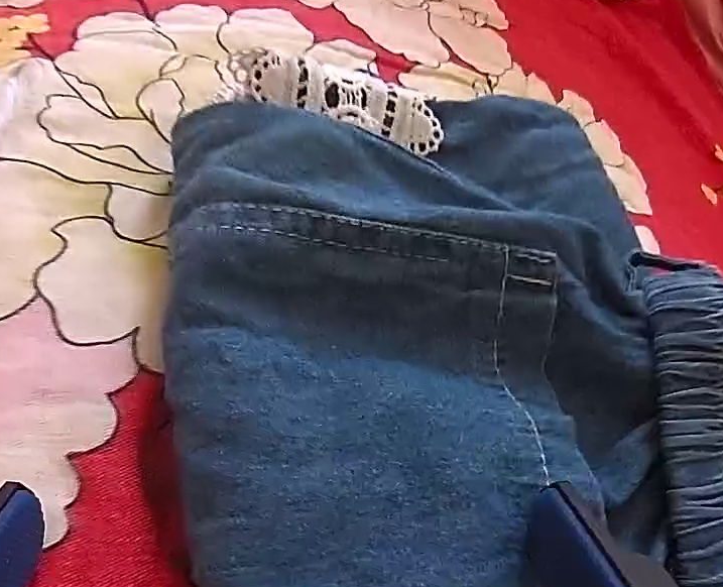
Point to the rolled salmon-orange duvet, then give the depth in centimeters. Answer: I can't find the rolled salmon-orange duvet in this picture.
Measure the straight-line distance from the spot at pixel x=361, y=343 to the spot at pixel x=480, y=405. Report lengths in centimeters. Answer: About 2.9 cm.
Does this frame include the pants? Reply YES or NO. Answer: YES.
